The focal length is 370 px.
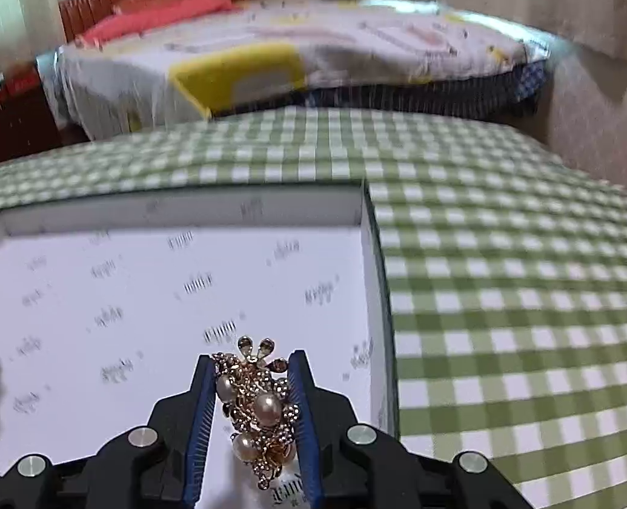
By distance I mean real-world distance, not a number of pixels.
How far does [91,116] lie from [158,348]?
1.216 metres

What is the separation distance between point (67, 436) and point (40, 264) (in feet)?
0.526

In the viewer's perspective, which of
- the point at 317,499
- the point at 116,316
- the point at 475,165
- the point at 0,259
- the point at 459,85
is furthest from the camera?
the point at 459,85

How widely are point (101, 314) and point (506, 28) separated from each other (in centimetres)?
164.3

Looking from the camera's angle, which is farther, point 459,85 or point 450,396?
point 459,85

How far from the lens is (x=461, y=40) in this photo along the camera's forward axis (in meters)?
0.927

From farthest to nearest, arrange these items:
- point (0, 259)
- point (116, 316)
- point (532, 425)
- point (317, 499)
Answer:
point (0, 259) > point (116, 316) > point (532, 425) > point (317, 499)

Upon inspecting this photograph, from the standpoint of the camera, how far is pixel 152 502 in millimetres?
54

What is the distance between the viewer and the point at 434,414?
0.502 feet

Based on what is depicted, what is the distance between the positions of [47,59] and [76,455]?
244.7cm

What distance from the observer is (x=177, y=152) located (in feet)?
1.141

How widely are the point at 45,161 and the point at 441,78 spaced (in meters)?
0.827

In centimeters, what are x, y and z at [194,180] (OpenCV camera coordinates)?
(-10.3, -6.6, 31.2)

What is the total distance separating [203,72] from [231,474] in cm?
50.6

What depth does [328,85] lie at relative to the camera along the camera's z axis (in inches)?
23.55

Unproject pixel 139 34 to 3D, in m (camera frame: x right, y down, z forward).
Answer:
(-0.819, -1.143, 1.488)

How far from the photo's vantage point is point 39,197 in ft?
1.066

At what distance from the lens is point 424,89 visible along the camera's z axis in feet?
2.512

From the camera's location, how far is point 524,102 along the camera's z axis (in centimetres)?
122.2

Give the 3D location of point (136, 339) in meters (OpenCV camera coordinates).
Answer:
(-0.096, 0.046, 0.183)

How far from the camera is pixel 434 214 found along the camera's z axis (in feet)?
0.883

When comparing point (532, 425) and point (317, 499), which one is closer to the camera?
point (317, 499)

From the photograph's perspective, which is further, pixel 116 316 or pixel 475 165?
pixel 475 165
